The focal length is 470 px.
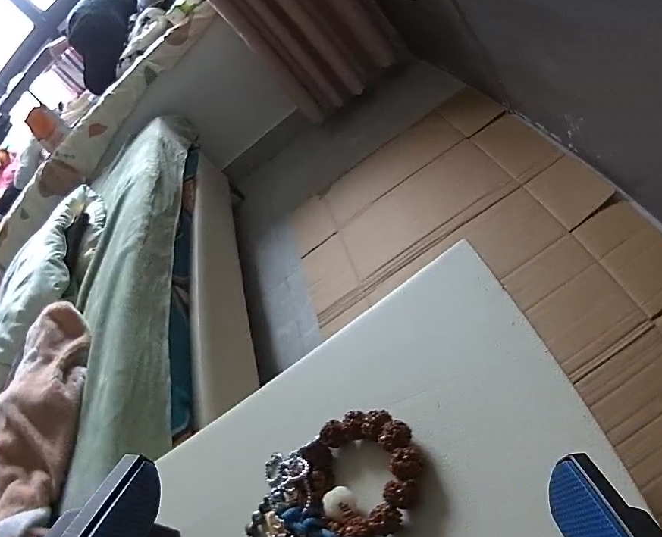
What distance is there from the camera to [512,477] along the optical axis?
208 millimetres

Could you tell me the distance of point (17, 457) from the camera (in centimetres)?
51.0

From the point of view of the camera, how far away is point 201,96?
1605 millimetres

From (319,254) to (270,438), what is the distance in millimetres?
921

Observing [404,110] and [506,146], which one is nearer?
[506,146]

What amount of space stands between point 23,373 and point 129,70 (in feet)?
4.195

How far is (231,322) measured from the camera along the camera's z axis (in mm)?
993

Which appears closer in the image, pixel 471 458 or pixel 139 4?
pixel 471 458

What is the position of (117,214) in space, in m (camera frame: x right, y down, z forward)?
(-0.514, -0.141, 1.042)

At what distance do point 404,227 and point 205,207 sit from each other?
0.569m

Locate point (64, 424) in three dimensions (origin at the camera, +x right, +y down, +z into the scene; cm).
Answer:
(-37.1, 20.2, 54.1)

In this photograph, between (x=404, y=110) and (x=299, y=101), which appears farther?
(x=299, y=101)

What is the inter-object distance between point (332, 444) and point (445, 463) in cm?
7.7

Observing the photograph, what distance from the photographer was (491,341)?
0.264 meters

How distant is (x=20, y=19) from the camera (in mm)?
1917

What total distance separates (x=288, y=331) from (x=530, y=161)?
69.8 centimetres

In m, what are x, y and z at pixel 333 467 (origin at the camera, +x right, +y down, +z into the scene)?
(0.001, 0.128, 0.283)

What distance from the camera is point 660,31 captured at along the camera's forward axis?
15.28 inches

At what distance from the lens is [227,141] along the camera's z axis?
1.745 meters

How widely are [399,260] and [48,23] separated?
7.854 feet

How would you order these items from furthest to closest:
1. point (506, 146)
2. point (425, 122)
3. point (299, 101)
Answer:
point (299, 101) > point (425, 122) > point (506, 146)

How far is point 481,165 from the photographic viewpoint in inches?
41.75

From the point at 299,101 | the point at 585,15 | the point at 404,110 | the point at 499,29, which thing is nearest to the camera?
the point at 585,15
